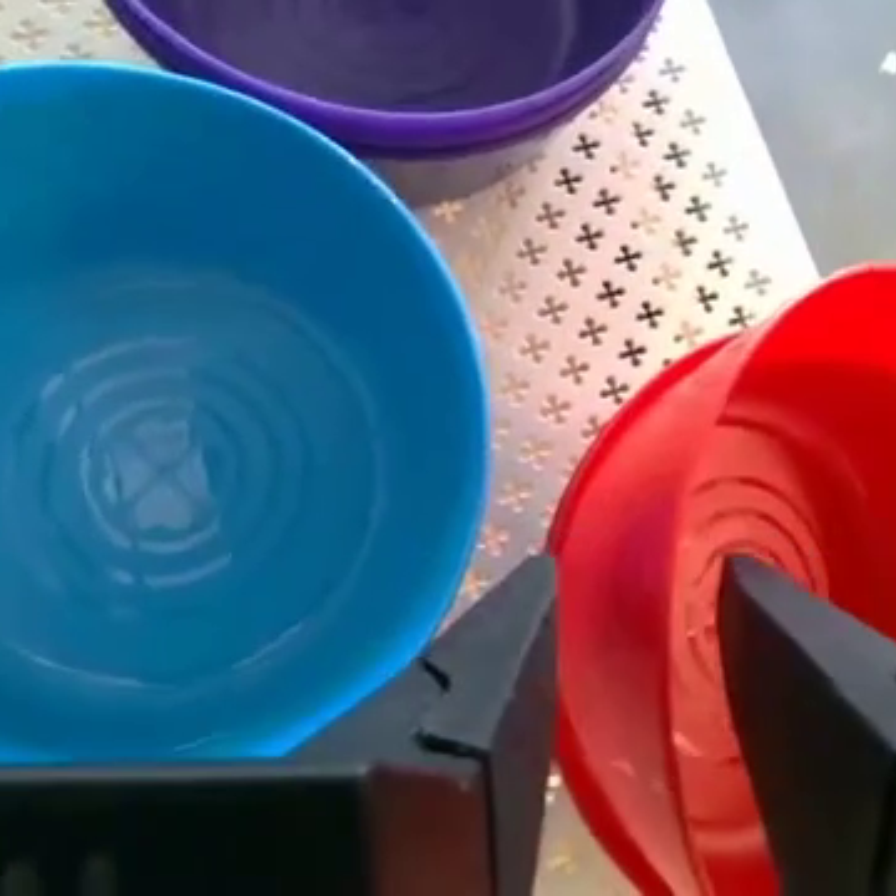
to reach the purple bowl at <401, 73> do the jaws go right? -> No
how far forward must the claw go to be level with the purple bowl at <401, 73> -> 11.9 cm along the approach axis.
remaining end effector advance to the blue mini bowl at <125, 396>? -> I'd say 5.7 cm.
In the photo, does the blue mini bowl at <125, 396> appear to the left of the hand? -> Yes
